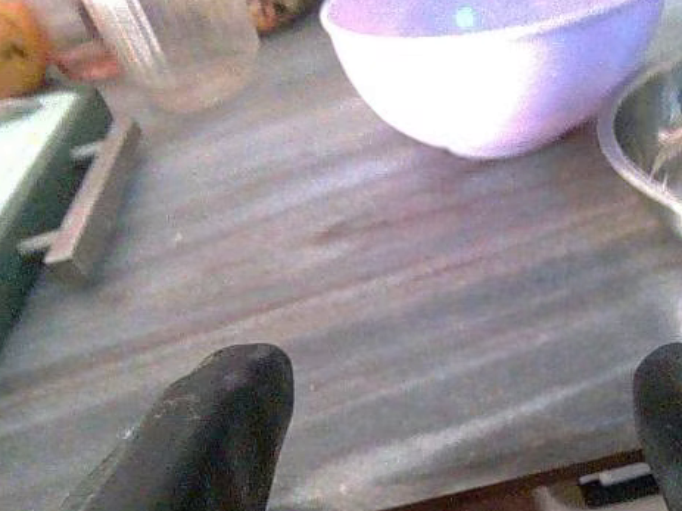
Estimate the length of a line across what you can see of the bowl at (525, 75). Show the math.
Physical size ≈ 10.3 cm
Edges: (346, 75), (628, 75)
Apparent size = 628 - 346 = 282 px
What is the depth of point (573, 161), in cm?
23.3
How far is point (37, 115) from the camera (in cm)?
33.9
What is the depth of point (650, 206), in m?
0.178
